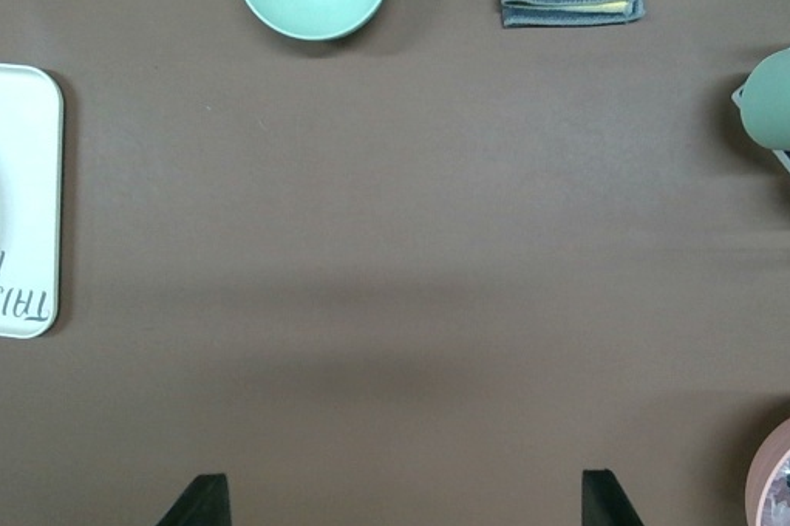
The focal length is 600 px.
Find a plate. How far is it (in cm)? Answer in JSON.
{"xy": [5, 105], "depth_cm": 57.6}
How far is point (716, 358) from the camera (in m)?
0.549
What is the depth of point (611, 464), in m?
0.566
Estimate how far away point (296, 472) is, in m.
0.592
